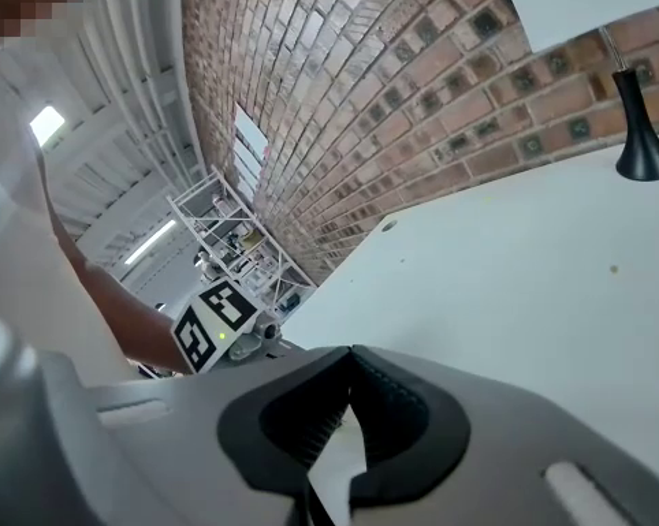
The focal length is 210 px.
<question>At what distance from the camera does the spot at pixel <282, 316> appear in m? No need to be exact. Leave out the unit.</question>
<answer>2.4</answer>
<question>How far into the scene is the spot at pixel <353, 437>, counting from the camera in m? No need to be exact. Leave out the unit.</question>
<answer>0.2</answer>
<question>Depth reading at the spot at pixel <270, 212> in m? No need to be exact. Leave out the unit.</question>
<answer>1.8</answer>
